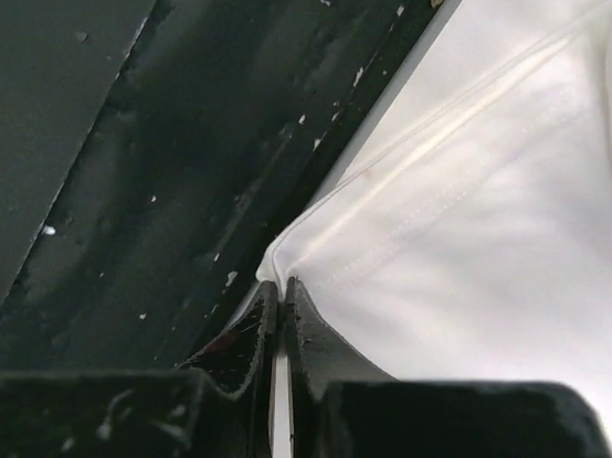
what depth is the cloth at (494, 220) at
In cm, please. 15.7 cm
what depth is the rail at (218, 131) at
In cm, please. 13.1 cm
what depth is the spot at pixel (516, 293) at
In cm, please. 16.8 cm
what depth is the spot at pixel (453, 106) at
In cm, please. 14.3 cm
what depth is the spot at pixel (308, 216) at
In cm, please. 14.4 cm
